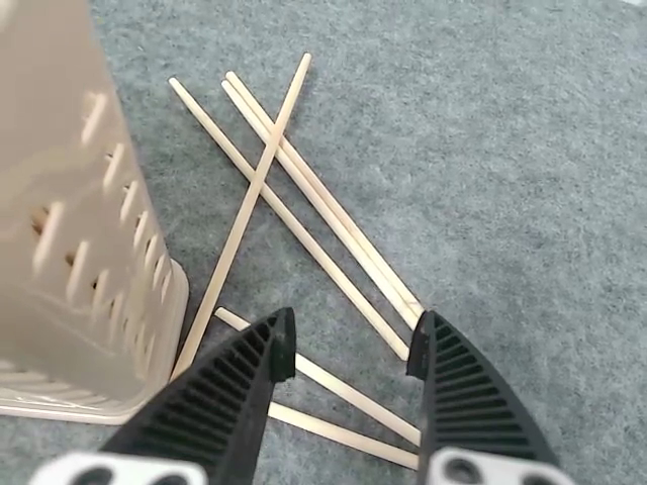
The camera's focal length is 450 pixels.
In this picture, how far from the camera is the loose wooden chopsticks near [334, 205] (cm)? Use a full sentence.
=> The estimated depth of the loose wooden chopsticks near [334, 205] from the camera is 24.1 cm.
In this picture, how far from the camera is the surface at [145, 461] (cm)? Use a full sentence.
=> The estimated depth of the surface at [145, 461] from the camera is 7.4 cm.
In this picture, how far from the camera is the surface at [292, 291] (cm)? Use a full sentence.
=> The estimated depth of the surface at [292, 291] from the camera is 21.9 cm.
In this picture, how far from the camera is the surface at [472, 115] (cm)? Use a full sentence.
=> The estimated depth of the surface at [472, 115] from the camera is 29.0 cm.
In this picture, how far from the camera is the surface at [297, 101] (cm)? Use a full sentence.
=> The estimated depth of the surface at [297, 101] from the camera is 27.7 cm.
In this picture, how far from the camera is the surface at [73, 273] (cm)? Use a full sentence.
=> The estimated depth of the surface at [73, 273] from the camera is 10.0 cm.
